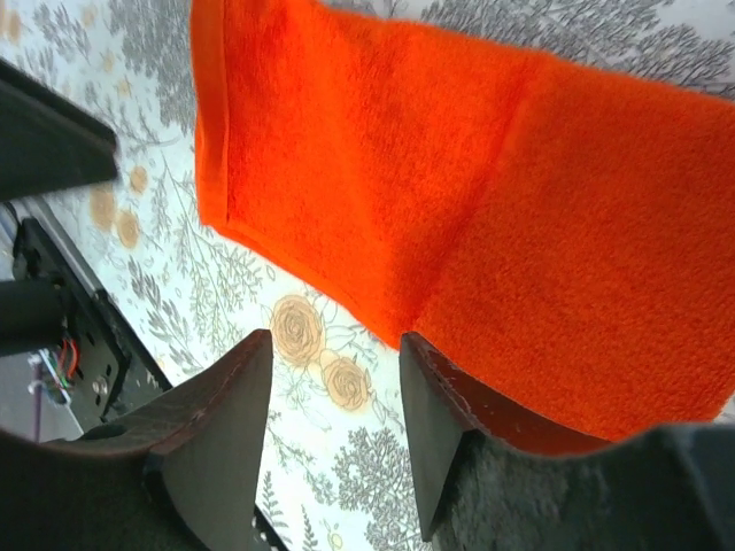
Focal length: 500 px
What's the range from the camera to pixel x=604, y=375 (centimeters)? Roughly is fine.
17
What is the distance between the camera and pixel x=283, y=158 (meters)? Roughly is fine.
0.24
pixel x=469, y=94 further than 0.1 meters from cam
Yes.
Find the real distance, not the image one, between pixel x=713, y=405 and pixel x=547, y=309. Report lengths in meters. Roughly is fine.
0.05
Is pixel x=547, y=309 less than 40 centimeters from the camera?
Yes.
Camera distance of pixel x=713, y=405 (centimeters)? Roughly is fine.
15
